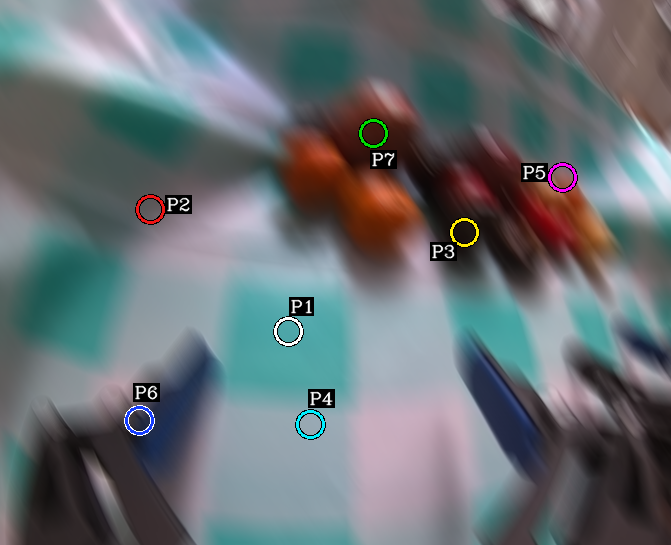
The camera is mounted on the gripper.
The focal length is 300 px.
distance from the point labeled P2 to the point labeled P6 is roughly 11 centimetres
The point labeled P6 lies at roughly 6 centimetres from the camera.
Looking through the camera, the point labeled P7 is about 16 centimetres away.
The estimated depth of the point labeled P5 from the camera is 25 centimetres.
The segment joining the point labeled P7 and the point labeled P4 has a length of 16 centimetres.
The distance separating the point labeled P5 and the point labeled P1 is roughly 33 centimetres.
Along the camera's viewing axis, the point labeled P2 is 13 centimetres out.
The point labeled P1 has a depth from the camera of 13 centimetres.
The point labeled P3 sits 16 centimetres from the camera.
